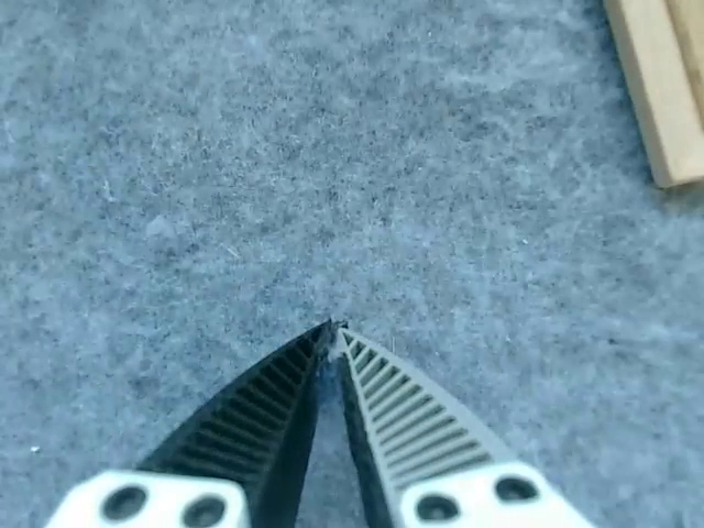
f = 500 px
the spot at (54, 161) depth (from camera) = 14.3 centimetres
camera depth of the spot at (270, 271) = 13.1 centimetres
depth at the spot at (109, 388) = 13.5 centimetres
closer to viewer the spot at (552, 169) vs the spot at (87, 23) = The spot at (552, 169)
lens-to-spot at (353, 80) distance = 13.1 centimetres
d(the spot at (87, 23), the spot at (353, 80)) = 8.1 centimetres
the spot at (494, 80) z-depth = 12.7 centimetres
